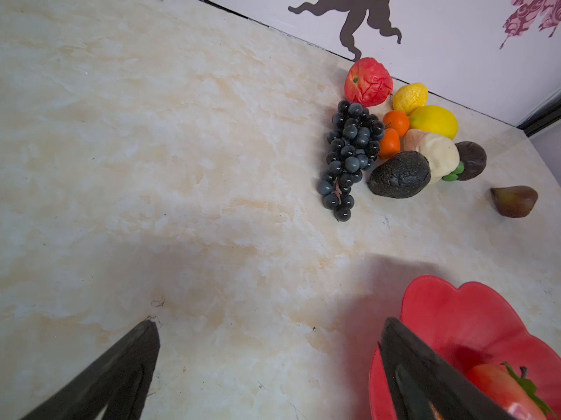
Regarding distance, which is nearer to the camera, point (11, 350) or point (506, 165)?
point (11, 350)

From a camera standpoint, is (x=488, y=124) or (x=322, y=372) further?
(x=488, y=124)

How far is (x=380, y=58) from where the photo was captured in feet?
1.75

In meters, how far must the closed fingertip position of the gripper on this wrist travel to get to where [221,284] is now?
0.13

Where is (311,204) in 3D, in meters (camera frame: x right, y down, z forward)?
(0.037, -0.007, 0.291)

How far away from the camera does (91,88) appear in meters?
0.24

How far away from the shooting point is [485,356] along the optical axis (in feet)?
0.90

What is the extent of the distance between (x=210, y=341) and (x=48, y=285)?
0.13 m

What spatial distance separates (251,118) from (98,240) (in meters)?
0.22

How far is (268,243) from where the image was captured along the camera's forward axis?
24.8 cm

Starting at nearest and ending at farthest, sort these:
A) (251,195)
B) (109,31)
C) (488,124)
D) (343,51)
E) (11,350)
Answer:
(11,350)
(251,195)
(109,31)
(343,51)
(488,124)

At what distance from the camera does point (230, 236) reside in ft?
0.77

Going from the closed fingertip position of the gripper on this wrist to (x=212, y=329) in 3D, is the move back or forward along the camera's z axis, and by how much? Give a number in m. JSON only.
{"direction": "forward", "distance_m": 0.100}

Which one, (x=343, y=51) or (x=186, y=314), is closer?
(x=186, y=314)

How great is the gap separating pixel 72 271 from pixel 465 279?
444 mm

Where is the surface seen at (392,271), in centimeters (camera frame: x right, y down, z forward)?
(13.4, 6.9, 29.6)

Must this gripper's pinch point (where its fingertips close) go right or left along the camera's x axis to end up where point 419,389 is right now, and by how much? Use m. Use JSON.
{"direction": "right", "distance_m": 0.051}

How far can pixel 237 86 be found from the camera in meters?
0.33

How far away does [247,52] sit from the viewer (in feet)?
1.22

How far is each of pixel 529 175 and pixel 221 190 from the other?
26.96 inches

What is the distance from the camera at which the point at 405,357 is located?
3.30 inches

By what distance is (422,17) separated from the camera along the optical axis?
1.571 ft

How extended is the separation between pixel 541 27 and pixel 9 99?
2.954ft

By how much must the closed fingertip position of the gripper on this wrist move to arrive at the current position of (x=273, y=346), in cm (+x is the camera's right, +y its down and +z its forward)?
(-0.1, 6.5, 11.3)

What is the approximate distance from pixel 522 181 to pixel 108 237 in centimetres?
74.3

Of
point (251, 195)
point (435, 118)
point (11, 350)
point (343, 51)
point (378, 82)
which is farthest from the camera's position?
point (343, 51)

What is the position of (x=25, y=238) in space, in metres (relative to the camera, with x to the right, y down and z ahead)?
(-0.199, 0.021, 0.172)
